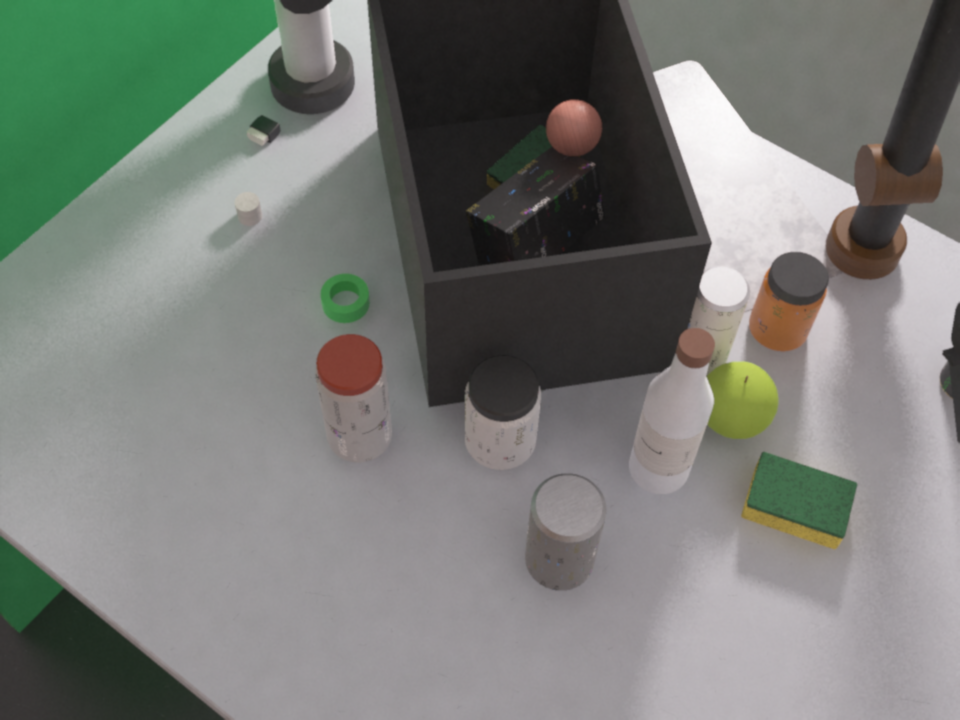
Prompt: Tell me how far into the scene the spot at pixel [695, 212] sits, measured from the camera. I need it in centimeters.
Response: The camera is 112.9 centimetres from the spot at pixel [695, 212].

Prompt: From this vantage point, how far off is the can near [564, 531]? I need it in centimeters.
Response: It's roughly 107.1 centimetres from the lens.

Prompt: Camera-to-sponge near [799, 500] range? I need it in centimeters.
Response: Its depth is about 118.9 centimetres.

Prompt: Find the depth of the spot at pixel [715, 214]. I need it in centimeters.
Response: That's 140.7 centimetres.

